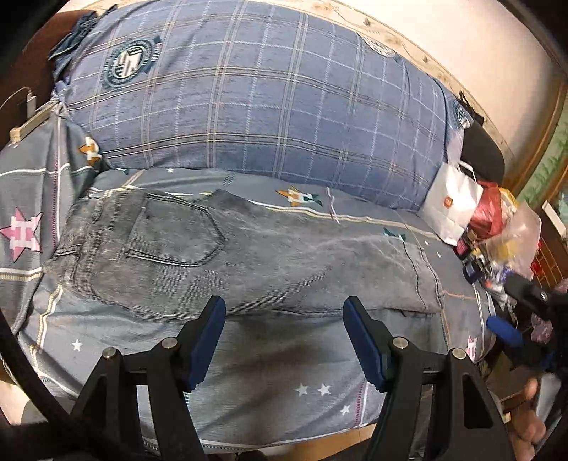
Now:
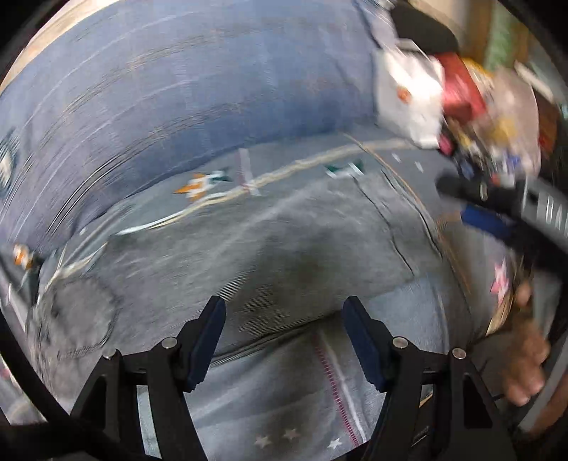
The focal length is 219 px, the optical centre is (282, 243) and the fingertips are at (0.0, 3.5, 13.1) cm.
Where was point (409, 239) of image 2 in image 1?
[426, 289]
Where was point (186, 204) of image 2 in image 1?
[286, 204]
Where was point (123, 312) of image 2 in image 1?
[227, 250]
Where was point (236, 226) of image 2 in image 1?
[328, 236]
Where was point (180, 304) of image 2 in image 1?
[284, 266]
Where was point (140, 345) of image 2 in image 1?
[240, 281]
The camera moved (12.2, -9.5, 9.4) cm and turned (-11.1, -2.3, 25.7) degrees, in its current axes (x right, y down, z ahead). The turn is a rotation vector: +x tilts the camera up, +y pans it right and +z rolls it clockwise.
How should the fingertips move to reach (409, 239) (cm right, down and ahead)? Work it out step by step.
Match in image 1: (426, 289)
Lens distortion: too large to triangulate
Depth by eye ≈ 21.6 cm
Right of the camera ≈ 14.1 cm
Down from the camera ≈ -0.5 cm
From the fingertips = (right, down, depth) - fingertips = (14.1, -0.5, 21.6) - (0.0, 3.5, 13.1) = (14.1, -4.0, 8.5) cm
Is that point where the fingertips would close? no
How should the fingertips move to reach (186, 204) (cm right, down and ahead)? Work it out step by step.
Match in image 1: (286, 204)
Lens distortion: too large to triangulate
Depth by eye ≈ 32.0 cm
Right of the camera ≈ -15.4 cm
Down from the camera ≈ -6.3 cm
From the fingertips = (right, down, depth) - fingertips = (-15.4, -6.3, 32.0) - (0.0, 3.5, 13.1) = (-15.4, -9.8, 18.9) cm
Is that point where the fingertips would close? no
